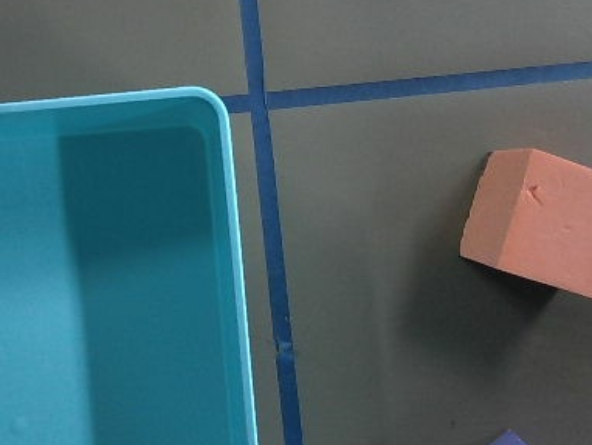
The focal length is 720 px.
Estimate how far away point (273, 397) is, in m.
0.391
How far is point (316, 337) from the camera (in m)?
0.394
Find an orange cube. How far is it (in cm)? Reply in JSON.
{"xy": [554, 220], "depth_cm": 34.9}
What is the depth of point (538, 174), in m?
0.350
